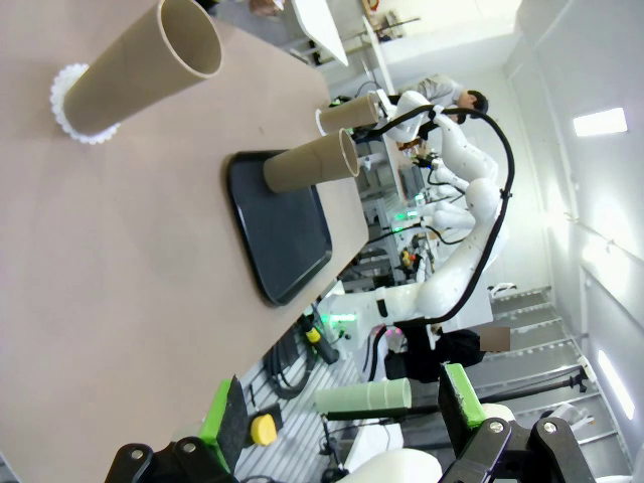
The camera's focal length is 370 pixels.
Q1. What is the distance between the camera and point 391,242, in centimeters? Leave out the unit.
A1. 249.5

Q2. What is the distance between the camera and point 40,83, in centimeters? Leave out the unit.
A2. 25.9

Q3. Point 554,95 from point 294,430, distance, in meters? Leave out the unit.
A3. 3.982

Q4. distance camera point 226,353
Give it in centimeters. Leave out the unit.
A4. 46.4

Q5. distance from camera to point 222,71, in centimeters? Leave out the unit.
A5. 58.5

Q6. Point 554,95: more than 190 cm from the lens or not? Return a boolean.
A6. true

